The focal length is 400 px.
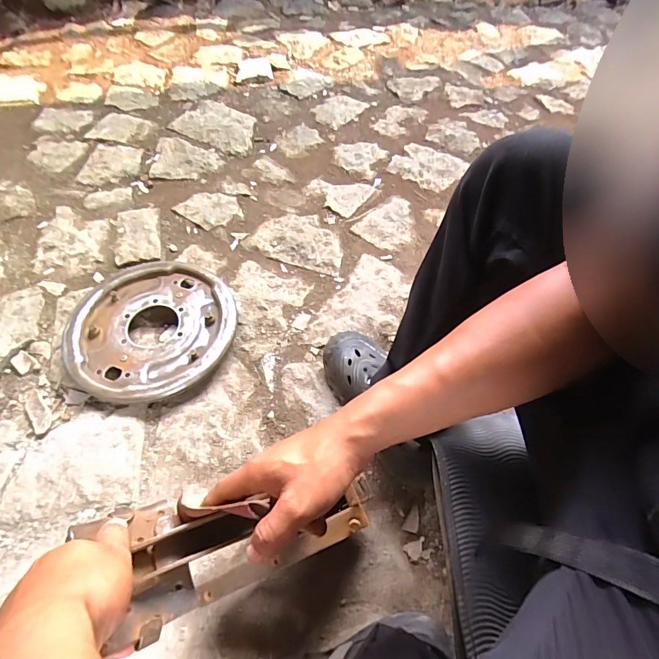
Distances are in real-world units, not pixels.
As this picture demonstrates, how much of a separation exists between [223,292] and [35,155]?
0.719m

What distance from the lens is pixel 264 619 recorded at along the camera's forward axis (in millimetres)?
522

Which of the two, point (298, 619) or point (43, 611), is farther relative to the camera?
point (298, 619)

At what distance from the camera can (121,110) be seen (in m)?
1.170

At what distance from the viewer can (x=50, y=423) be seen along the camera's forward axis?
2.137 feet

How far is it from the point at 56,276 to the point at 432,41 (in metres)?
1.460

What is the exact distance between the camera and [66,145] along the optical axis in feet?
3.444

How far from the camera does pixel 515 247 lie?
0.364 metres

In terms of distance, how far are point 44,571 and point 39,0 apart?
196.8 centimetres

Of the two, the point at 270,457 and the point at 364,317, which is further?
the point at 364,317

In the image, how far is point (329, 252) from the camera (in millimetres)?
871

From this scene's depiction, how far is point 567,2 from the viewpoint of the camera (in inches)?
65.51

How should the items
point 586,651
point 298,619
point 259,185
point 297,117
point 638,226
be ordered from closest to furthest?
point 586,651 → point 638,226 → point 298,619 → point 259,185 → point 297,117

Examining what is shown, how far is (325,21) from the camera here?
1482 millimetres

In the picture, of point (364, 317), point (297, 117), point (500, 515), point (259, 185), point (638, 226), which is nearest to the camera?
point (638, 226)

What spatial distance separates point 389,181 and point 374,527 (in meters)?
0.815

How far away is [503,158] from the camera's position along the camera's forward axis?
359 mm

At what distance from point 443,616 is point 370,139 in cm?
109.0

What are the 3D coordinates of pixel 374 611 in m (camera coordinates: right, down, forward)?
(0.059, 0.373, 0.529)

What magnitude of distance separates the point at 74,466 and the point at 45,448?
0.058 meters

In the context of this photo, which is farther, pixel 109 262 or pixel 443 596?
pixel 109 262

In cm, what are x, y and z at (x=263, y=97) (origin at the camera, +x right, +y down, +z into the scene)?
(-20.2, -70.9, 122.0)

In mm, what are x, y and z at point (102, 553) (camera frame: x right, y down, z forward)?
(-140, 138, 247)
